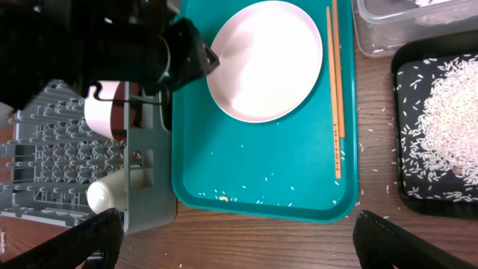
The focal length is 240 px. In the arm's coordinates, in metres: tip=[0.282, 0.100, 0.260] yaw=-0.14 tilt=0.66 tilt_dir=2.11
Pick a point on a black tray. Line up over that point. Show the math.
Black tray: pixel (457, 44)
Spot straight below the gripper: (321, 171)
Offset right in the image ~ 0.146 m
Offset up in the image ~ 0.146 m
Image right, in the arm's axes = (cos(yaw), sin(yaw)) = (cos(-0.14), sin(-0.14)) = (0.990, -0.140)
Image up, in the arm's axes = (-sin(yaw), cos(yaw)) = (0.140, 0.990)
Move = offset right * image right + offset up * image up = 0.146 * (0.990, -0.140) + 0.146 * (0.140, 0.990) = (0.165, 0.124) m
Goal = tip + move = (0.282, 0.100) + (0.165, 0.124) = (0.447, 0.224) m
Distance to move = sqrt(0.165**2 + 0.124**2) = 0.206 m
Already lined up (within 0.02 m)? 0.206 >= 0.02, so no
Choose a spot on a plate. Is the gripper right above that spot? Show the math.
Plate: pixel (266, 45)
Spot straight below the gripper: (321, 171)
Offset right in the image ~ -0.078 m
Offset up in the image ~ 0.191 m
Image right, in the arm's axes = (cos(yaw), sin(yaw)) = (cos(-0.14), sin(-0.14)) = (0.990, -0.140)
Image up, in the arm's axes = (-sin(yaw), cos(yaw)) = (0.140, 0.990)
Move = offset right * image right + offset up * image up = -0.078 * (0.990, -0.140) + 0.191 * (0.140, 0.990) = (-0.050, 0.200) m
Goal = tip + move = (0.282, 0.100) + (-0.050, 0.200) = (0.232, 0.300) m
Distance to move = sqrt((-0.050)**2 + 0.200**2) = 0.206 m
Lined up (within 0.02 m)? 0.206 >= 0.02, so no
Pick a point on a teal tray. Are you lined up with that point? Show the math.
Teal tray: pixel (269, 157)
Spot straight below the gripper: (321, 171)
Offset right in the image ~ -0.075 m
Offset up in the image ~ 0.019 m
Image right, in the arm's axes = (cos(yaw), sin(yaw)) = (cos(-0.14), sin(-0.14)) = (0.990, -0.140)
Image up, in the arm's axes = (-sin(yaw), cos(yaw)) = (0.140, 0.990)
Move = offset right * image right + offset up * image up = -0.075 * (0.990, -0.140) + 0.019 * (0.140, 0.990) = (-0.072, 0.029) m
Goal = tip + move = (0.282, 0.100) + (-0.072, 0.029) = (0.210, 0.129) m
Distance to move = sqrt((-0.072)**2 + 0.029**2) = 0.078 m
Lined up (within 0.02 m)? 0.078 >= 0.02, so no
